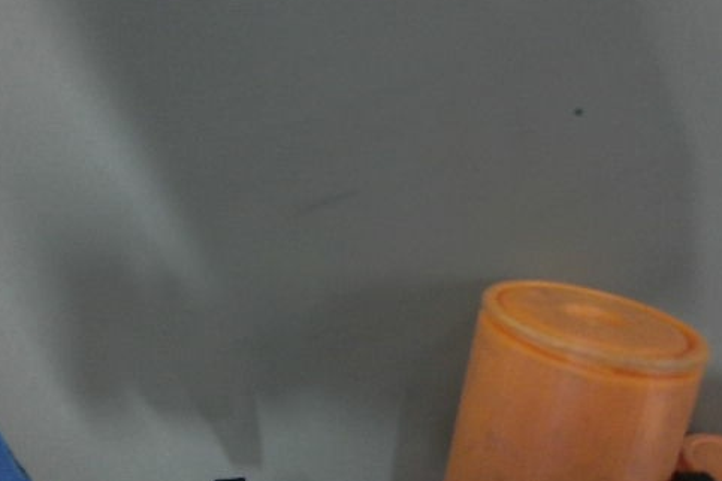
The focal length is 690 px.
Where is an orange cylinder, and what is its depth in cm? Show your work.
Pixel: (580, 389)
Opposite edges: (455, 432), (669, 479)
Apparent size = sqrt((669 - 455)**2 + (479 - 432)**2) = 219 px
True size ~ 4.4 cm
Distance from the camera = focal length * true size / apparent size = 690 * 4.4 / 219 = 13.9 cm
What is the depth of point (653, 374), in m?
0.13
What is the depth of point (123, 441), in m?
0.17
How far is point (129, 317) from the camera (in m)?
0.16
